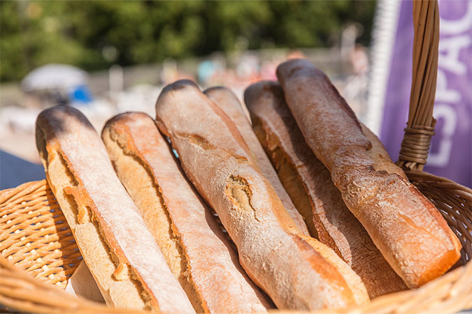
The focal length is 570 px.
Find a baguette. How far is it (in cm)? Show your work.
Location: (252, 206)
Opposite edges: (162, 91), (328, 306)
Size in the image = sqrt((328 - 162)^2 + (306 - 91)^2) = 272 px
Physical size: about 34.0 cm
Depth = focal length * physical size / size in the image = 570 * 34.0 / 272 = 71.2 cm
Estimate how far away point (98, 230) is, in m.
0.724
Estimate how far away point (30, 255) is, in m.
0.761
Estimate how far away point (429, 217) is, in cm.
66.9
